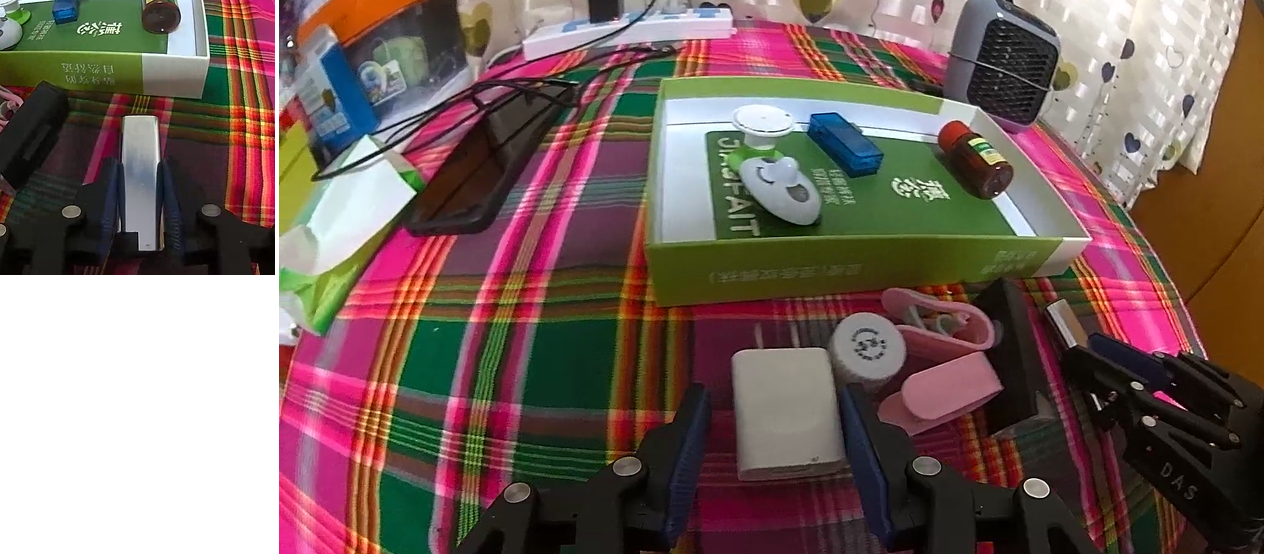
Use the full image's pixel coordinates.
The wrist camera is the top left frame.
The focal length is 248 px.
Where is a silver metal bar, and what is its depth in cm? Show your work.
Pixel: (139, 154)
Edges: (124, 183), (157, 182)
Span in the image = sqrt((157 - 124)^2 + (183 - 182)^2) = 33 px
Physical span ≈ 1.6 cm
Distance from the camera = focal length * physical span / span in the image = 248 * 1.6 / 33 = 12.0 cm
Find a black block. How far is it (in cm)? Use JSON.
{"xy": [27, 138], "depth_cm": 11.7}
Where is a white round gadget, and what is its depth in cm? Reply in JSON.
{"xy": [1, 31], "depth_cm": 19.1}
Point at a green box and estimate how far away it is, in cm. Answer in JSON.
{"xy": [59, 74], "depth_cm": 15.3}
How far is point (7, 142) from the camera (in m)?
0.113
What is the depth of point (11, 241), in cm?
6.3
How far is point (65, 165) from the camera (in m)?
0.132
